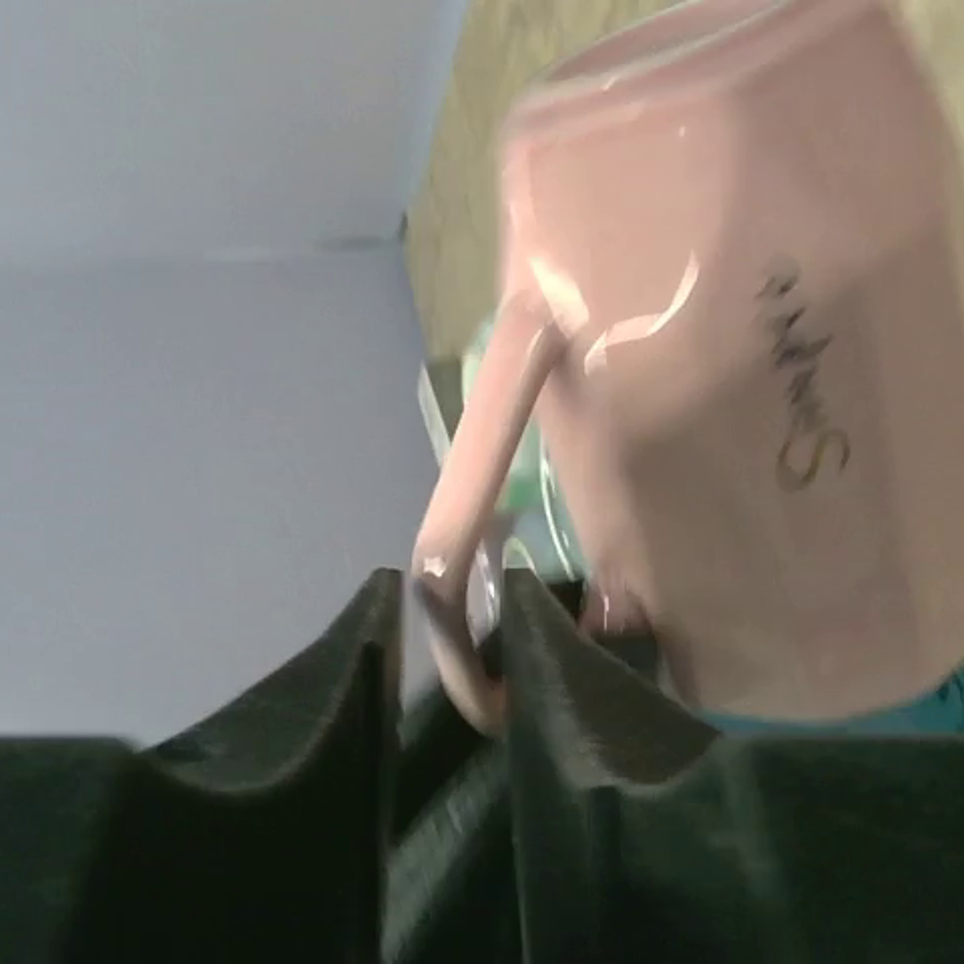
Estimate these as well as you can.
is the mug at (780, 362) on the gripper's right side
Yep.
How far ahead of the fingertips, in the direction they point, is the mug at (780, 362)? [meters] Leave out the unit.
0.020
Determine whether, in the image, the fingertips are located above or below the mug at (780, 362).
Below.
